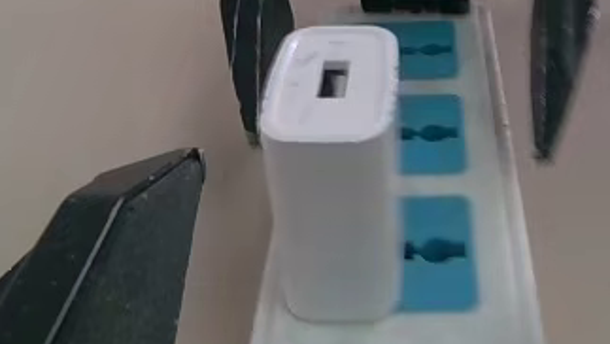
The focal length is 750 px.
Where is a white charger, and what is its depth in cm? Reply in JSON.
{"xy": [329, 110], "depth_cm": 12.4}
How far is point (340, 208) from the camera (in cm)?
12.6
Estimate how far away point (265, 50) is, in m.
0.199
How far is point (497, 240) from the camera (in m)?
0.156
